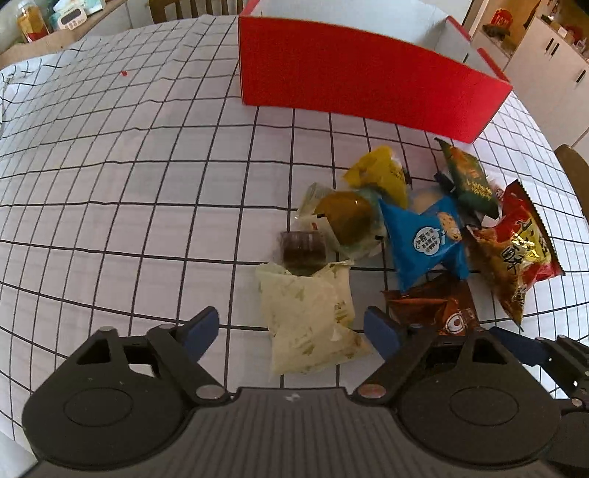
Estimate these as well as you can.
The camera sees the surface at 352,295 at a depth of twenty centimetres.
Comparing the surface at 392,116 with the surface at 122,178, the nearer to the camera is the surface at 122,178.
Relative to the camera, the surface at 303,349 sits at a depth of fifteen centimetres.
Looking through the camera, the surface at 356,328 is about nineteen centimetres away.
From the viewpoint of this photo, the surface at 170,258 is twenty centimetres away.
The z-distance from the camera to the surface at 115,80 is twenty-nine centimetres.
